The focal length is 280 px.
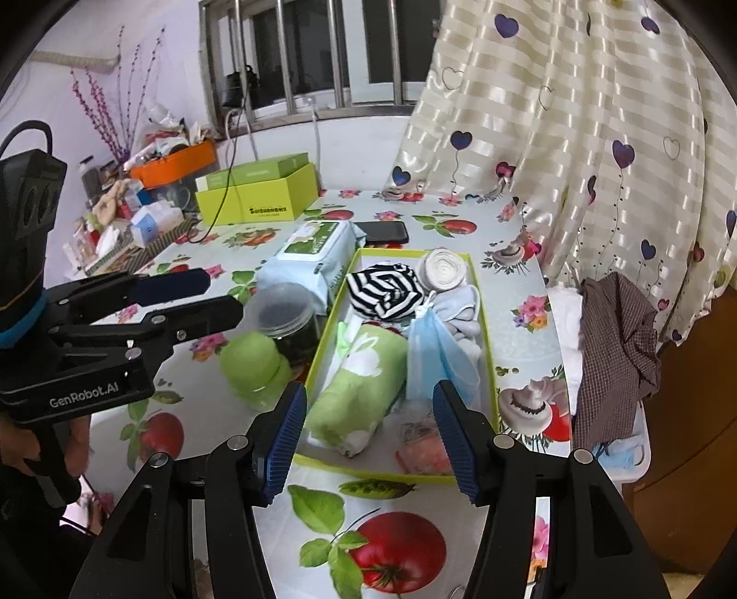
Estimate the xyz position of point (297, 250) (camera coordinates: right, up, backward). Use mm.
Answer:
(-84, 75, -328)

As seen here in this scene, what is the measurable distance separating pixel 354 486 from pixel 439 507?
67 mm

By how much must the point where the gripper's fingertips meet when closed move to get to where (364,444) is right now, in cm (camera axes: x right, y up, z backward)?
(-0.3, -5.9, -6.3)

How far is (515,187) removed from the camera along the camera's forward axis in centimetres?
50.6

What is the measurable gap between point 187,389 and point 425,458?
256 mm

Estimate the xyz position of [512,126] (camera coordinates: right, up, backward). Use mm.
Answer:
(279, 358, -405)

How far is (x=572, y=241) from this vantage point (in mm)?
489

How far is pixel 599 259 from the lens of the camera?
21.23 inches

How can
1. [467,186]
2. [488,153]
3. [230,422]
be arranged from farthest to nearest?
1. [467,186]
2. [488,153]
3. [230,422]

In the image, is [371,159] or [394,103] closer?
[394,103]

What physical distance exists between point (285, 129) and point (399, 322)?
2.120 feet

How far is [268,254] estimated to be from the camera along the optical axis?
0.460 m

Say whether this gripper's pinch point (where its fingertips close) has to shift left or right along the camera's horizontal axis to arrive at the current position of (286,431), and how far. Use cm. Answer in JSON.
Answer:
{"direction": "left", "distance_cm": 2.8}

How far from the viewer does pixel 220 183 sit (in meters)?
0.529

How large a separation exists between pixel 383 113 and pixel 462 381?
0.605 m

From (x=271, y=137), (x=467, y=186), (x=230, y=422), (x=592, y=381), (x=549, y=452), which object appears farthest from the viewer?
(x=271, y=137)

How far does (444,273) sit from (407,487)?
20.5 cm

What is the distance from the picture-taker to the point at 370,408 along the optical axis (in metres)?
0.205

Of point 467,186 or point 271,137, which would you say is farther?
point 271,137

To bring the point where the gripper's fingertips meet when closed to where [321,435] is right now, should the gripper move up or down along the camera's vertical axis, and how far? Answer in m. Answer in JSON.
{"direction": "down", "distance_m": 0.057}

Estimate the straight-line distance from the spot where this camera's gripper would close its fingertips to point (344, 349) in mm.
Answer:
148

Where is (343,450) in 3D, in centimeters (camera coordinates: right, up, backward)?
(-1.8, -10.4, -19.8)

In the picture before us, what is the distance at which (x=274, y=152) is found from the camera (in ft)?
2.144

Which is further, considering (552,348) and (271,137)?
(271,137)

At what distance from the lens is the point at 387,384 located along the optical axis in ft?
0.711

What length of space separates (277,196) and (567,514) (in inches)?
24.25

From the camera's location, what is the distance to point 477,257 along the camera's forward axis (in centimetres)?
41.3
